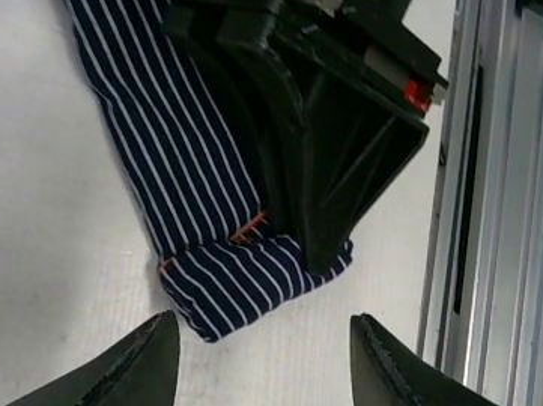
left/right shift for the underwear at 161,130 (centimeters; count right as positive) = -5.2
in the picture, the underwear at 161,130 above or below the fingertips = above
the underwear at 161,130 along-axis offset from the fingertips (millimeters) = 127
